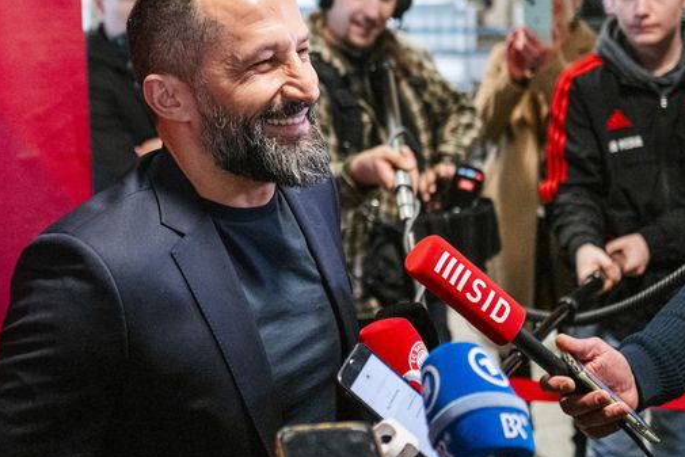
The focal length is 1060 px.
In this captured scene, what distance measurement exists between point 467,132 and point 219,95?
1742 millimetres

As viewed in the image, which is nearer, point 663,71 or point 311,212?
point 311,212

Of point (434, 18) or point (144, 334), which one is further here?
point (434, 18)

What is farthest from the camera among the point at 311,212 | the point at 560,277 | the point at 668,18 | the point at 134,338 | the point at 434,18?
the point at 434,18

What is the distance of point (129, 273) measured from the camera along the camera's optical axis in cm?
143

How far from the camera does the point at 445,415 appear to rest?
117cm

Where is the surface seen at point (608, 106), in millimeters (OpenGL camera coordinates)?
(694, 328, -2913)

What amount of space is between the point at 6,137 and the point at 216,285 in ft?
2.57

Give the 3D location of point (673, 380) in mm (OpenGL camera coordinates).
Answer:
(526, -240, -1839)

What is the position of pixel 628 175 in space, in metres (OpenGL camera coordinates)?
(0.74, 0.14, -2.91)

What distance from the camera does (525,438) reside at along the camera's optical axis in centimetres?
111

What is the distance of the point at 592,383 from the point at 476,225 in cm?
147

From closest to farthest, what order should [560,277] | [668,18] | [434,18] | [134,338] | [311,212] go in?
1. [134,338]
2. [311,212]
3. [668,18]
4. [560,277]
5. [434,18]

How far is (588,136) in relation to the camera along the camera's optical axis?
9.66 feet

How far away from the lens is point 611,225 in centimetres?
296

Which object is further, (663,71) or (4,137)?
(663,71)

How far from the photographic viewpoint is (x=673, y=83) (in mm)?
2883

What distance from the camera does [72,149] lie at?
7.11 feet

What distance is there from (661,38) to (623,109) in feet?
0.68

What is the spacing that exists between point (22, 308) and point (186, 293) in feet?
0.74

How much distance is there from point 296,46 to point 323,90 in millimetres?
1200

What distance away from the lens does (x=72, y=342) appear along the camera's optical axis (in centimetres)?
138

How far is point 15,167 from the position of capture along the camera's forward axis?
2.08 meters
